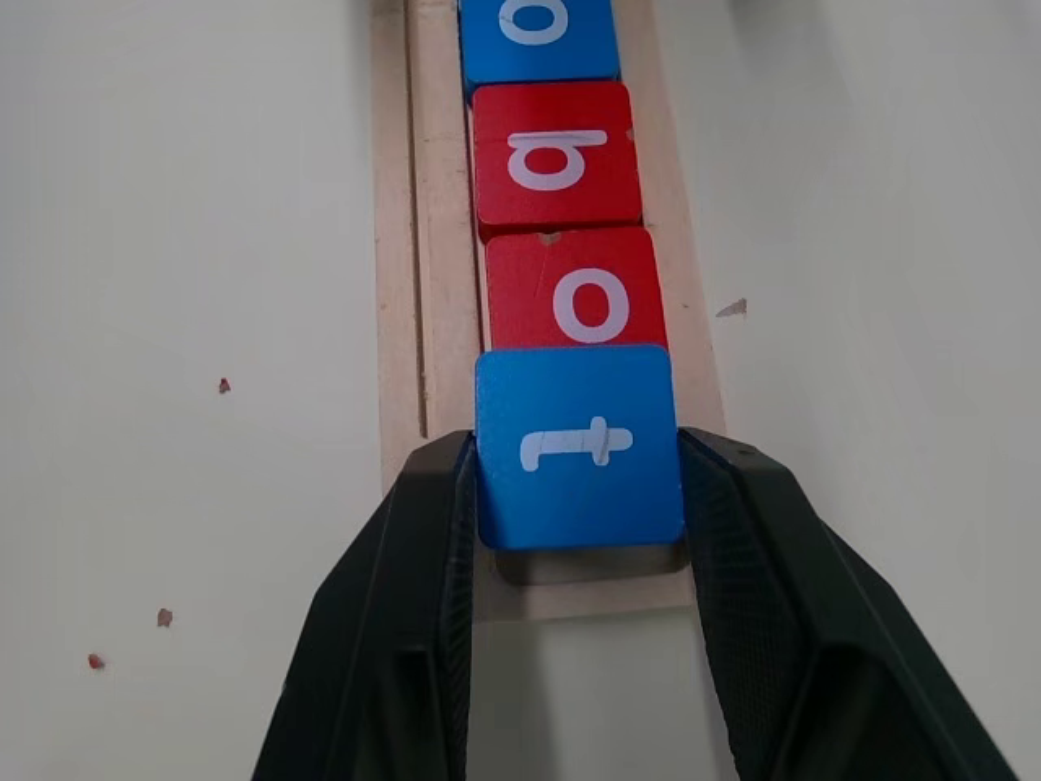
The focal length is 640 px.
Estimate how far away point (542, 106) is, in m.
0.110
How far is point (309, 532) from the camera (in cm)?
10.4
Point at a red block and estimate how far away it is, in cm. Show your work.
Location: (555, 150)
Edges: (475, 164), (633, 147)
Apparent size = sqrt((633 - 475)**2 + (164 - 147)**2) = 159 px
Real size ~ 2.7 cm
Distance = focal length * real size / apparent size = 640 * 2.7 / 159 = 10.9 cm
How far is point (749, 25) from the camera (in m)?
0.129
